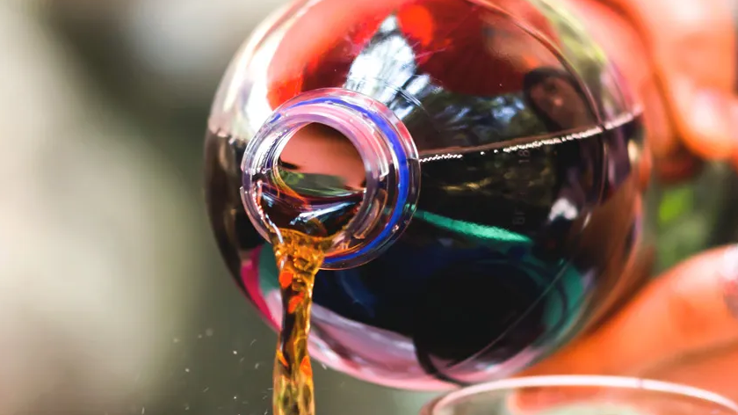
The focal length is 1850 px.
Operator: Estimate the camera's range to the stream of brown liquid. (Unit: mm) Roughly is fine. Leave out the unit.
Robot: 365
Operator: From this vantage point, how far off is the bottle neck in mm? Roughly is fine. Leave out the unit.
Robot: 349
Operator: Relative to the camera, is the point at [492, 109] farther off than the point at [672, 401]?
Robot: no
Operator: Measure the straight-line distance from the stream of brown liquid located at [293, 370] to the bottle neck located at [337, 200]. (Unit: mm) Roughly is fine. Leave out the unit.
Robot: 36
Operator: What's the camera's distance to the point at [327, 4] in mm? Roughly is fine. Leave out the unit.
Robot: 383
Operator: depth from camera for the point at [419, 268]
(Unit: mm) Roughly is fine. Leave out the unit.
Robot: 369
